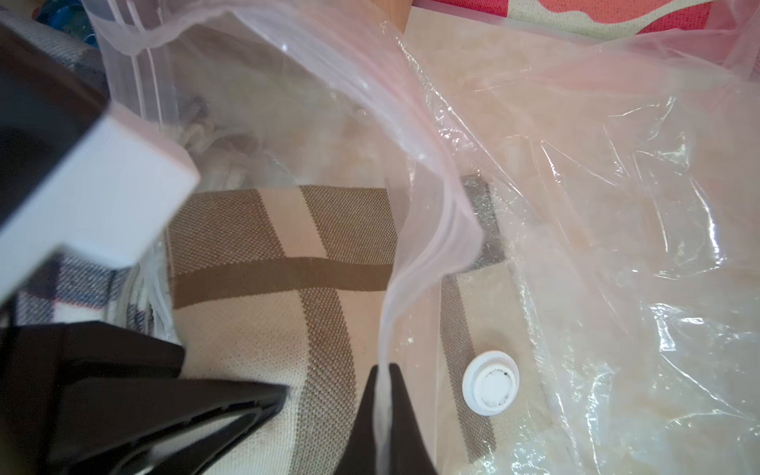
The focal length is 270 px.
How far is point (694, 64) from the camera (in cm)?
31.3
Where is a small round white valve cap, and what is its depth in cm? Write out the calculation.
Position in the image: (489, 386)
Edge pixels: (462, 383), (519, 383)
Size in the image = 519 − 462 = 57 px
True size ≈ 5.4 cm
Distance from the camera = focal length × true size ÷ size in the image = 270 × 5.4 ÷ 57 = 25.6 cm
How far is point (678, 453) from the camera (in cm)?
23.9
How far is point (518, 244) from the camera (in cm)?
28.9
